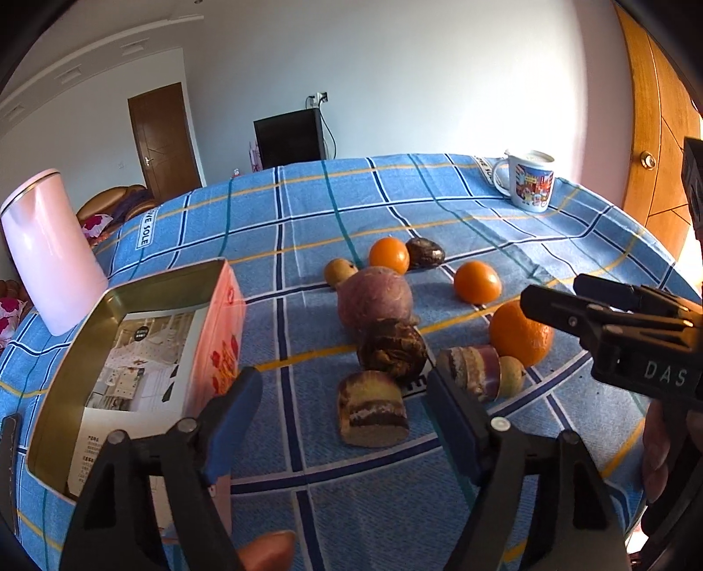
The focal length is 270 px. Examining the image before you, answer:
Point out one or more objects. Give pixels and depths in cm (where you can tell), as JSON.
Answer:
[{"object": "open pink tin", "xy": [220, 325], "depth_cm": 16.0}, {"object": "large purple round fruit", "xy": [375, 298], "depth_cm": 15.1}, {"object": "dark brown fruit", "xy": [424, 251], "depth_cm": 23.0}, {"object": "checked blue tablecloth", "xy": [505, 229], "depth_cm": 29.8}, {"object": "small yellow fruit", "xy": [339, 272]}, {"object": "dark wrinkled fruit", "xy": [392, 349], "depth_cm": 13.3}]

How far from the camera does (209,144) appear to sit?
9.545 ft

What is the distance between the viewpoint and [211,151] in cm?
296.5

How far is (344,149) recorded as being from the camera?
1514 millimetres

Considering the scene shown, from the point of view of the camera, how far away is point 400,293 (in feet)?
0.501

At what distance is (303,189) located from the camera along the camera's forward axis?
376 millimetres

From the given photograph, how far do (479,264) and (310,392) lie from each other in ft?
0.509

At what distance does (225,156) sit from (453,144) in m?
2.805

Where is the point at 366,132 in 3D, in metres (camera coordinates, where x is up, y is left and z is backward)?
(0.976, -0.129, -1.338)

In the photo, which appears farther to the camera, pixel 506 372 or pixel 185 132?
pixel 185 132

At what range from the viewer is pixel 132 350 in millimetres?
186

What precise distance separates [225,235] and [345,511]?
347mm

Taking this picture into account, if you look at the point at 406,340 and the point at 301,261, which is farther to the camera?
the point at 301,261

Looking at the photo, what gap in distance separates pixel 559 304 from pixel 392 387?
0.092 metres

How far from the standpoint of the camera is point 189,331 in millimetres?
201

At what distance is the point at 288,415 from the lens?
0.460ft

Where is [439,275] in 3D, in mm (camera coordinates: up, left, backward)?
(23, -87, -233)
